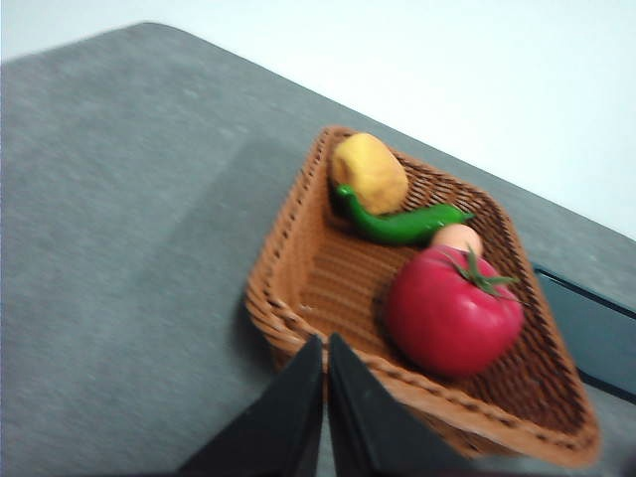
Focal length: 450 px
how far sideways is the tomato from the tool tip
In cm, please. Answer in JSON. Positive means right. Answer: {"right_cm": 7.0}
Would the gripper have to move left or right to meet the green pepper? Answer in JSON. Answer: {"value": "right"}
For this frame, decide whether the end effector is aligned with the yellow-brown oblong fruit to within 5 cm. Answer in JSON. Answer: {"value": true}
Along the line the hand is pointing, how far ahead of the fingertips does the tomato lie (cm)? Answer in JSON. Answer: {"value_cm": 11.7}
